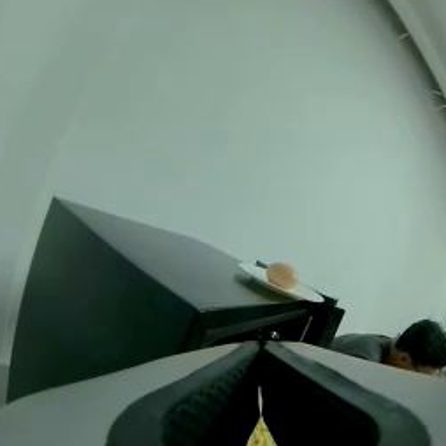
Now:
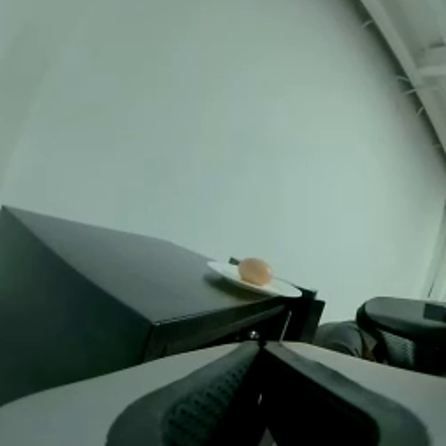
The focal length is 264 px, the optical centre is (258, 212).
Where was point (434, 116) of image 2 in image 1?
out of view
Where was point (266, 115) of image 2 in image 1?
[299, 124]
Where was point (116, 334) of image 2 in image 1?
[165, 317]
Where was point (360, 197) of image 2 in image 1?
[388, 211]
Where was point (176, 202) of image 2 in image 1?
[208, 204]
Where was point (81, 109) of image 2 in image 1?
[125, 111]
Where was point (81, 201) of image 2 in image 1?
[119, 196]
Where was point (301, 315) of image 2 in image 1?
[321, 320]
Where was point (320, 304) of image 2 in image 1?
[340, 312]
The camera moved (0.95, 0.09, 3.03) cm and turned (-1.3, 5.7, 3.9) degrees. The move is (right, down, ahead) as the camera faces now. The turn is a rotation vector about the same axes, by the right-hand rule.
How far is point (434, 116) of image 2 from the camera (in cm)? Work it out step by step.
Match in image 1: out of view, so can't triangulate
Depth by eye ~ 222.7 cm
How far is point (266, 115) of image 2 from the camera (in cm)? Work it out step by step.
Match in image 1: (299, 124)
Lens distortion: small
Corrected for the turn = (299, 124) rotated by (1.3, -5.7, -3.9) degrees = (266, 116)
Parallax in y = 116 - 115 = 1 px, too small to triangulate
Depth by eye ~ 114.4 cm
